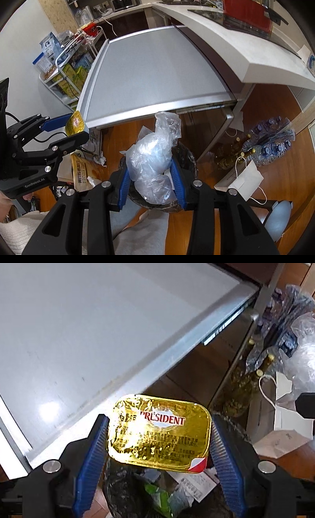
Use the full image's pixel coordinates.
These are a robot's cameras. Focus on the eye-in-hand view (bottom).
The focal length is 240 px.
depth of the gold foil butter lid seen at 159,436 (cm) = 11.2
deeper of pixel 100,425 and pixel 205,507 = pixel 205,507
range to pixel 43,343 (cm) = 25.2
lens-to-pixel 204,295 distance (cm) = 30.2
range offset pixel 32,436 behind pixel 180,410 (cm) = 8.6
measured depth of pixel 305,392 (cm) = 13.5
